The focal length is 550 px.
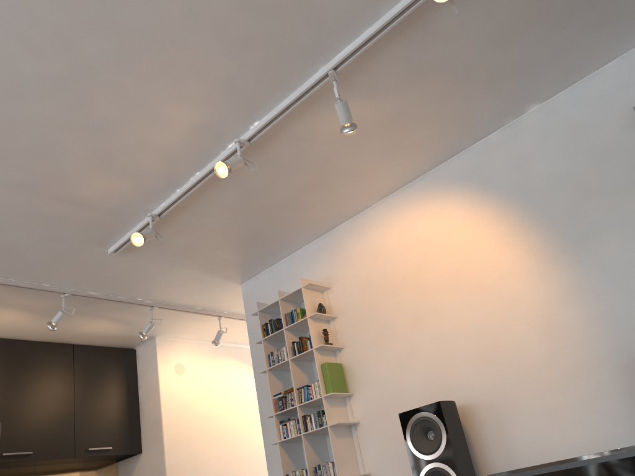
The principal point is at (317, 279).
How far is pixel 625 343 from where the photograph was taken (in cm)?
263

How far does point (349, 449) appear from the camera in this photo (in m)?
3.55

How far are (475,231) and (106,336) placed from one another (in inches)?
143

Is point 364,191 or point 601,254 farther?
point 364,191

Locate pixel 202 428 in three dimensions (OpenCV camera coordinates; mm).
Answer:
(-1142, 1484, 5445)

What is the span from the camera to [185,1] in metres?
2.10

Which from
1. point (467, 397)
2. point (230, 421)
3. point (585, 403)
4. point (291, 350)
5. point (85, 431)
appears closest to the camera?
point (585, 403)

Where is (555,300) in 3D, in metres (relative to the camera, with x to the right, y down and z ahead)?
(1.25, 0.11, 2.89)

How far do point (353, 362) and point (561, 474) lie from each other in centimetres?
151

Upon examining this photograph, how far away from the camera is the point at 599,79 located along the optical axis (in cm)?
292

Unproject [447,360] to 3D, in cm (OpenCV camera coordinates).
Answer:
(77, 48, 326)

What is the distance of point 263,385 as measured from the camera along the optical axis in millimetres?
4295

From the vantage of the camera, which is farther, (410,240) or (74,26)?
(410,240)

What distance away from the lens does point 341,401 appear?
3682 mm

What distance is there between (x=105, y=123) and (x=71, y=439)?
10.9ft

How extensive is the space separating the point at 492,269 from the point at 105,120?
2.20 meters

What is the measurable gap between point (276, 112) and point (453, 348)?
1.68m

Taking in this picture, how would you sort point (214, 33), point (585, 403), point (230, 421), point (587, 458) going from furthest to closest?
point (230, 421)
point (585, 403)
point (587, 458)
point (214, 33)

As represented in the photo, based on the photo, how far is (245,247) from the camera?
4067mm

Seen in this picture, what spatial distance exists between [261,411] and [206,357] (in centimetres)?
175

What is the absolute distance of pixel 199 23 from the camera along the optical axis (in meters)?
2.20

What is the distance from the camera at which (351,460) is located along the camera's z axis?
352 centimetres

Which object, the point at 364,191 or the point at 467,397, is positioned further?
the point at 364,191
